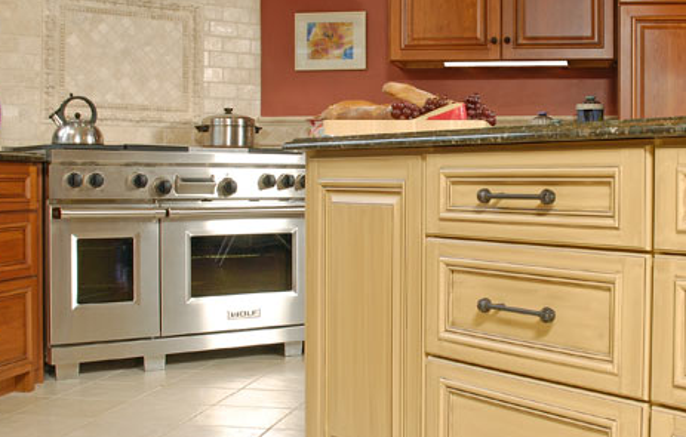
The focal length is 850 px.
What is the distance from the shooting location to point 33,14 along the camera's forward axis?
418 centimetres

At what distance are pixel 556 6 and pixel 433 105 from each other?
224 cm

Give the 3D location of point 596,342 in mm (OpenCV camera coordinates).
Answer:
(418, 206, 1375)

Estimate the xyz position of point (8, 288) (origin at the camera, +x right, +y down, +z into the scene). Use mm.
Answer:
(-1214, 254, 3322)

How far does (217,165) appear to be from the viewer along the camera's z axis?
3.81 metres

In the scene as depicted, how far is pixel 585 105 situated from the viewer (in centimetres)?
205

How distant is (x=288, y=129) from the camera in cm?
481

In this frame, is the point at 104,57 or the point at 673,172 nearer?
the point at 673,172

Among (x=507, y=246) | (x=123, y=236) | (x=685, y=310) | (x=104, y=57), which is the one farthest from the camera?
(x=104, y=57)

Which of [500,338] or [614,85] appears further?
[614,85]

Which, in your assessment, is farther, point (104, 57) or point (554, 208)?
point (104, 57)

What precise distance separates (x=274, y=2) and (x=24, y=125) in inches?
58.2

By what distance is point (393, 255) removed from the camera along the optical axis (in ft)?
5.90

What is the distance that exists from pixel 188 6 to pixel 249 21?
346mm

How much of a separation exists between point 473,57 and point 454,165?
2593mm

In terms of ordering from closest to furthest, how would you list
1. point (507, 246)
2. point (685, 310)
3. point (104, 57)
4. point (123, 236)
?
point (685, 310)
point (507, 246)
point (123, 236)
point (104, 57)

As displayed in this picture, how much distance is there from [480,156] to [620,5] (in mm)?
2500

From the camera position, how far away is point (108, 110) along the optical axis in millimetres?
4400

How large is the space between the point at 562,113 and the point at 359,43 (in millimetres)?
1184

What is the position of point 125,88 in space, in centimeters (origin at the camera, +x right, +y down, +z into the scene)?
(-107, -65, 444)

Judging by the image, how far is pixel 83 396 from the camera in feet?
10.8

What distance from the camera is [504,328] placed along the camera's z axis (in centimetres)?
155

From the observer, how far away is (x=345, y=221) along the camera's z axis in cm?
195
